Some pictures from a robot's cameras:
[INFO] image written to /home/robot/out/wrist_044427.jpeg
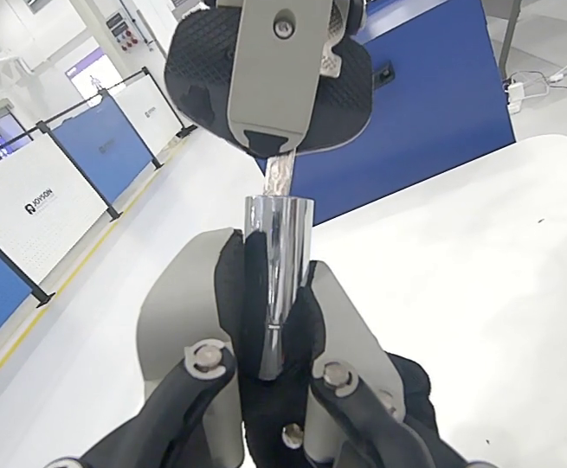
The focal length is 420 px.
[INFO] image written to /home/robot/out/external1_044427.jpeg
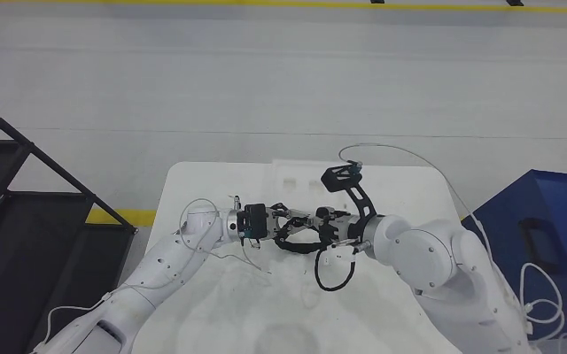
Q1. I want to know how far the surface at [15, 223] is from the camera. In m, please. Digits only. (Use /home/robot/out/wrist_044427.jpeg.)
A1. 3.38

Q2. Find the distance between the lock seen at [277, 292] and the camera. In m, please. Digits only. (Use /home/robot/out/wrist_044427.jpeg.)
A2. 0.11

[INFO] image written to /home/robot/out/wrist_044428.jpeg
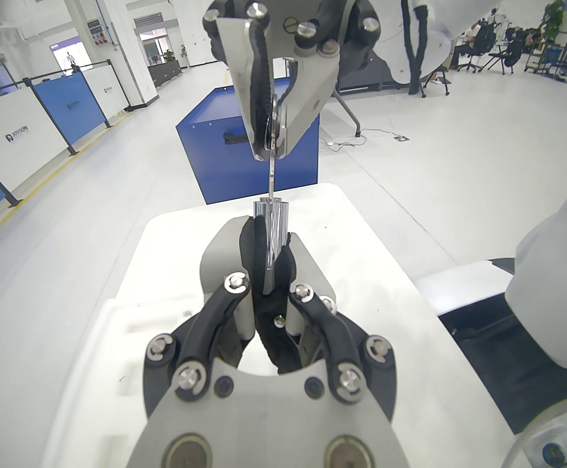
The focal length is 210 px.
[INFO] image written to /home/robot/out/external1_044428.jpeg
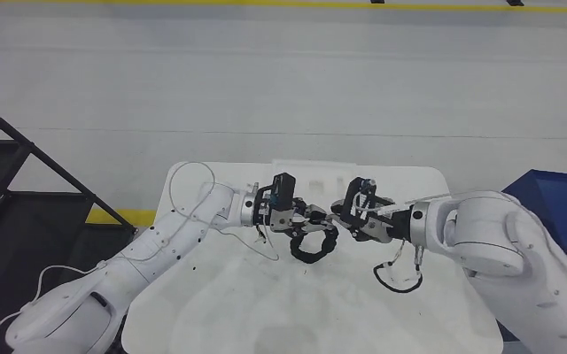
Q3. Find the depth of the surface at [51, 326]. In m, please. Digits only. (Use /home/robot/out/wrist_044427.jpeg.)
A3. 2.79

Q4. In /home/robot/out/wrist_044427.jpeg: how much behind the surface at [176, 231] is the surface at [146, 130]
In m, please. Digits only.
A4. 2.50

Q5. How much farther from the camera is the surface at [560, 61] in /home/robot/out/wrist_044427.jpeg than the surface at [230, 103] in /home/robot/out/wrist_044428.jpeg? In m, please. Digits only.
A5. 1.49

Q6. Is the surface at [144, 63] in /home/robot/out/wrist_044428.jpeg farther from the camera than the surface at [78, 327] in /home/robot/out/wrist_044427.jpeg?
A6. Yes

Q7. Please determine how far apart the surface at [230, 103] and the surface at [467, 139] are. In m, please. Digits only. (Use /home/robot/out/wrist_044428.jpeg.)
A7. 2.62

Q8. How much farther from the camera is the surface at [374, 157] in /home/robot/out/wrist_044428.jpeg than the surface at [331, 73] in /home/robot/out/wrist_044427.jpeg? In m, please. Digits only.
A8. 1.87

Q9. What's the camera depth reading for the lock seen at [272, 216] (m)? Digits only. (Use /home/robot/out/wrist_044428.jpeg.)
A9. 0.11

